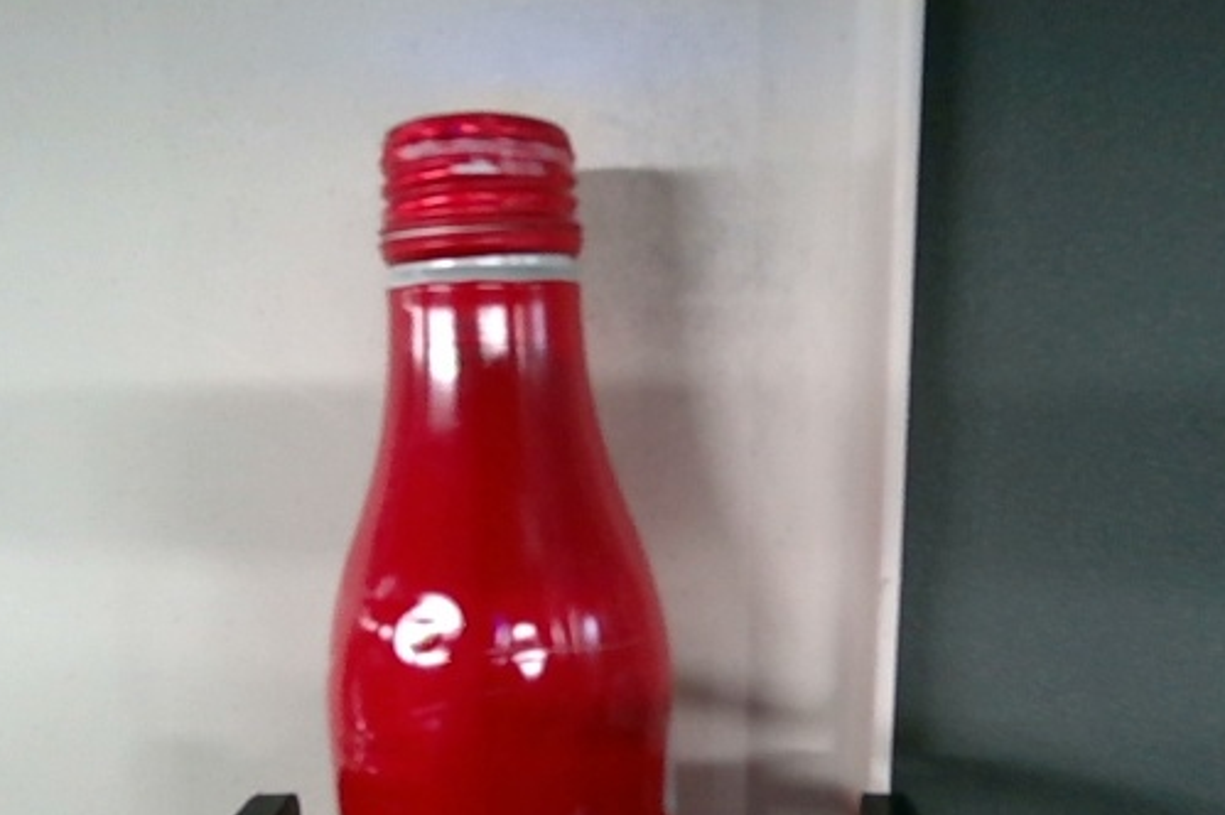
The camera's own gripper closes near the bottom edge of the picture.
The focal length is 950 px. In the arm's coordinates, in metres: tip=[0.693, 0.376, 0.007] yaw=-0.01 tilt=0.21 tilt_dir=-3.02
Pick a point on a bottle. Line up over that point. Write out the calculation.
Bottle: at (502, 646)
Going straight down, the gripper lands at: (570, 812)
Error right in the image ≈ 0.000 m
Error up in the image ≈ 0.037 m
Image right, in the arm's axes = (cos(yaw), sin(yaw)) = (cos(-0.01), sin(-0.01)) = (1.000, -0.010)
Image up, in the arm's axes = (-sin(yaw), cos(yaw)) = (0.010, 1.000)
Move = error right * image right + error up * image up = 0.000 * (1.000, -0.010) + 0.037 * (0.010, 1.000) = (0.000, 0.037) m
Target = tip + move = (0.693, 0.376) + (0.000, 0.037) = (0.693, 0.413) m
Distance to move = sqrt(0.000^2 + 0.037^2) = 0.037 m
Already lined up (within 0.02 m)? 0.037 >= 0.02, so no
